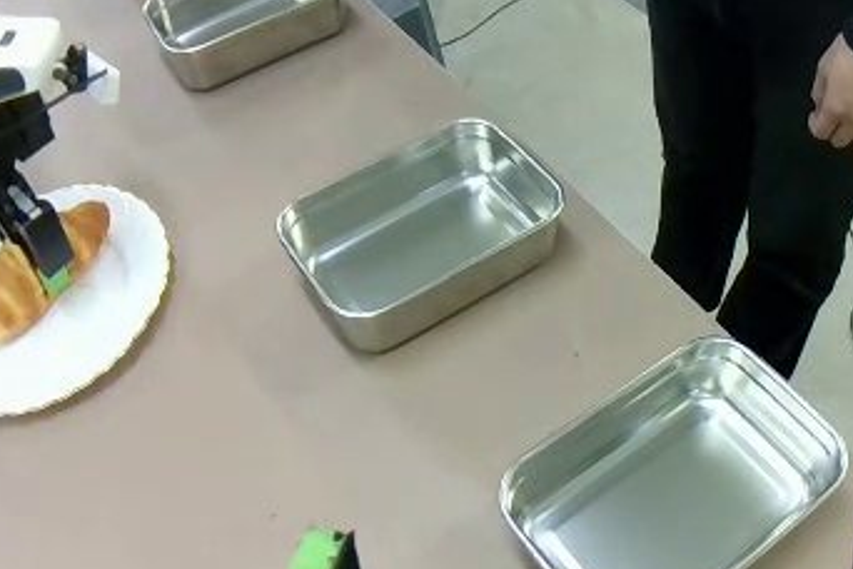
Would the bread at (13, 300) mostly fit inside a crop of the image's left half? yes
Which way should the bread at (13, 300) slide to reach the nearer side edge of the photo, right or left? left
